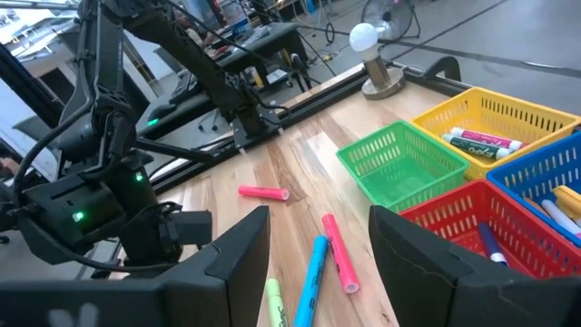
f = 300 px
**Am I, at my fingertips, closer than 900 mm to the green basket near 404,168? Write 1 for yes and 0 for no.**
1

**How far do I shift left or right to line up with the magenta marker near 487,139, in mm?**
right: 248 mm

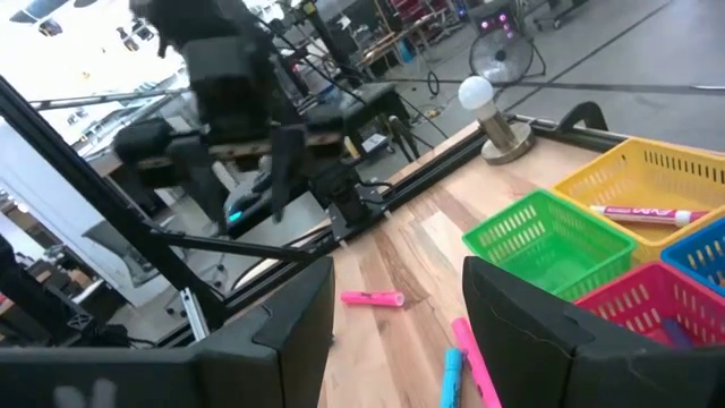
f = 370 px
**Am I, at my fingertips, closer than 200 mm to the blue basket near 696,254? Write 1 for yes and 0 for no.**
0

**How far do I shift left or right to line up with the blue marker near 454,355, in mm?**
right: 81 mm

